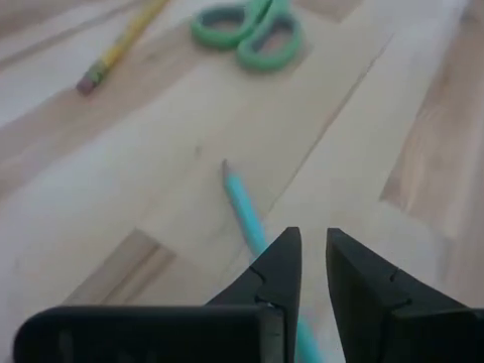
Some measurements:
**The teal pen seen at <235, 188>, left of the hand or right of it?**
Left

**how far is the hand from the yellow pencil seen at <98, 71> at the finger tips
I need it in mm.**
168mm

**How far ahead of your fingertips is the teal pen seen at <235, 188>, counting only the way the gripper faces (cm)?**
5cm

